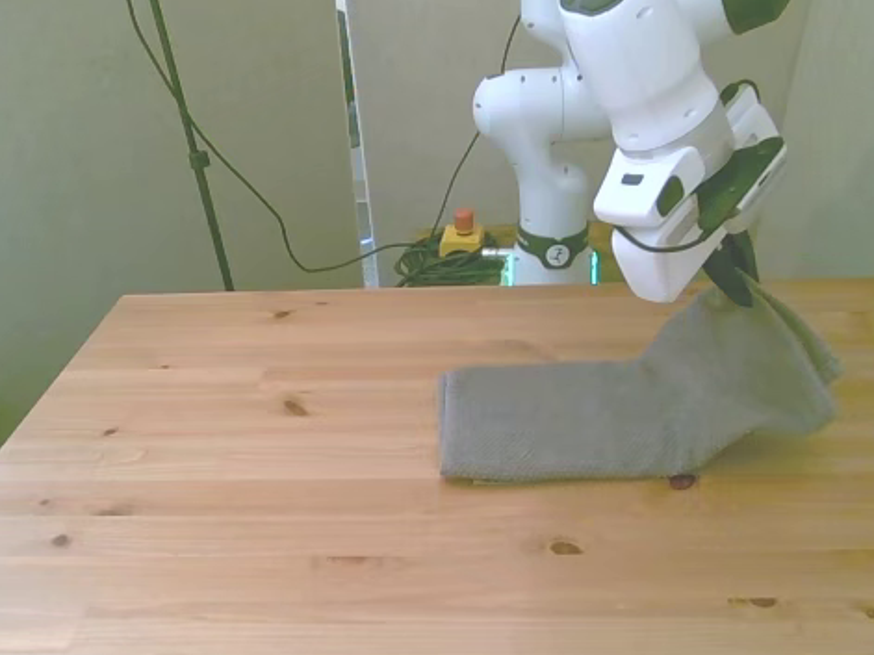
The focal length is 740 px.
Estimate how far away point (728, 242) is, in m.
0.665
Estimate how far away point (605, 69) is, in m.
0.541
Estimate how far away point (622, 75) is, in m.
0.539
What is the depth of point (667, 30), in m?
0.523
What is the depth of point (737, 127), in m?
0.628
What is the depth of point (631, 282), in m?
0.635
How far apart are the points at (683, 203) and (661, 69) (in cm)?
11.1
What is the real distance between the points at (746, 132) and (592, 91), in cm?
16.1
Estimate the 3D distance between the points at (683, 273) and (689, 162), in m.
0.100
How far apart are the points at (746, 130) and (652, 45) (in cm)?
16.1
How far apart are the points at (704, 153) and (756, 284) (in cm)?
18.4
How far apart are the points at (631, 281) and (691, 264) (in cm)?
5.3
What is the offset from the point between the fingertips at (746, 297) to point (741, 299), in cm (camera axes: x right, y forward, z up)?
-1.0, -1.1, -0.2
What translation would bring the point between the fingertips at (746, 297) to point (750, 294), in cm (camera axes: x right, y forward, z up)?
-0.3, -1.6, 0.3
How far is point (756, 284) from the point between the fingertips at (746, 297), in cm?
1.8
